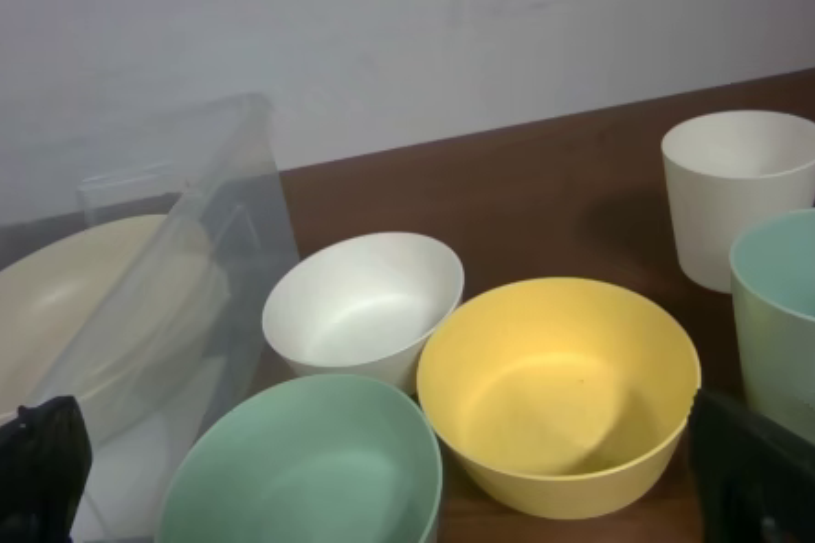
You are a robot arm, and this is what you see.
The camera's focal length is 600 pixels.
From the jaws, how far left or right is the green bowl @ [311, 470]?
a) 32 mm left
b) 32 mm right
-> a
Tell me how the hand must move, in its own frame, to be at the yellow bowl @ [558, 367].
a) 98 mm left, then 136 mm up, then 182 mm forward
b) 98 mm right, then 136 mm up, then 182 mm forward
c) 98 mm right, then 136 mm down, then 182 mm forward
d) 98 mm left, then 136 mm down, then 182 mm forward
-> c
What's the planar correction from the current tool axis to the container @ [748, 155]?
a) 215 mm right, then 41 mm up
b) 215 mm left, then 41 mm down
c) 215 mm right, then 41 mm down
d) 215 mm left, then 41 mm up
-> c
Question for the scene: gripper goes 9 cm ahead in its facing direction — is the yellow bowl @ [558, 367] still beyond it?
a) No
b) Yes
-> b
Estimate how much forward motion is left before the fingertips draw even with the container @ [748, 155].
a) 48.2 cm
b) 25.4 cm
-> b
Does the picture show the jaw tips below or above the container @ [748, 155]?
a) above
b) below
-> b
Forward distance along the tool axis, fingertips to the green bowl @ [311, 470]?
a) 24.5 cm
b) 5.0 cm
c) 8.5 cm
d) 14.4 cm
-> d
